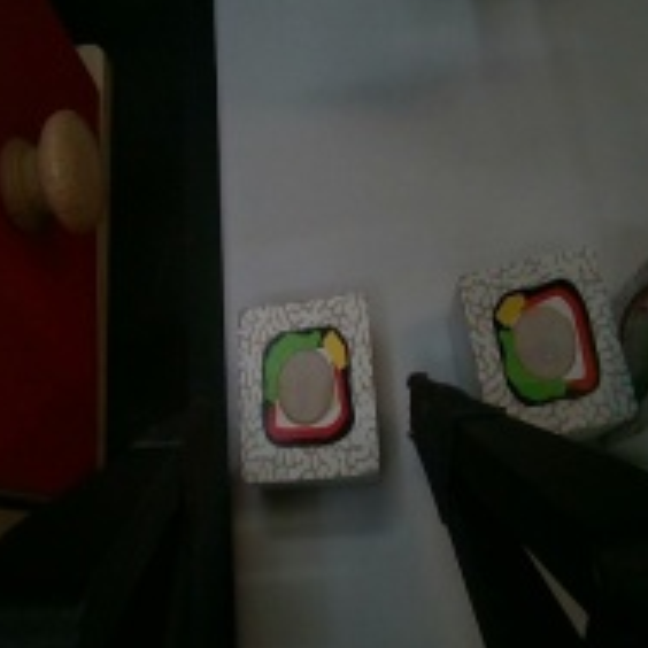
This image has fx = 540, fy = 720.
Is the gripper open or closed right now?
open
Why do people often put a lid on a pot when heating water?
so it boils faster
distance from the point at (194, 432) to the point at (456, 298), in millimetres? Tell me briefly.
Somewhere around 77 mm.
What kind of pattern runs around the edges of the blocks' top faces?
small dark squiggles on white
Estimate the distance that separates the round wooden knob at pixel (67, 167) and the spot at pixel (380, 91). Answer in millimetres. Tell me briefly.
Looks like 111 mm.
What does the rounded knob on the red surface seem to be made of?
wood
